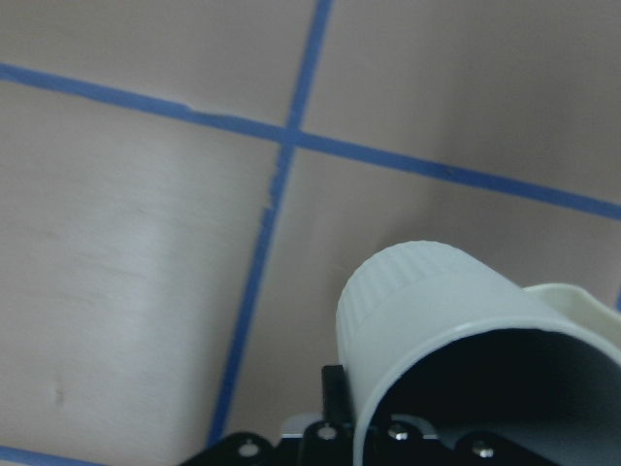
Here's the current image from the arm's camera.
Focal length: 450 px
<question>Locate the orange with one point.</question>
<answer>Not in the image</answer>
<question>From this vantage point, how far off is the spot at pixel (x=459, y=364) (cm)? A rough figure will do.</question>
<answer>22</answer>
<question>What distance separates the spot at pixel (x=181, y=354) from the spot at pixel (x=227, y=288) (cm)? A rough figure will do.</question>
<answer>5</answer>
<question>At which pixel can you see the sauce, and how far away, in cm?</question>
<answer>Can't see any sauce</answer>
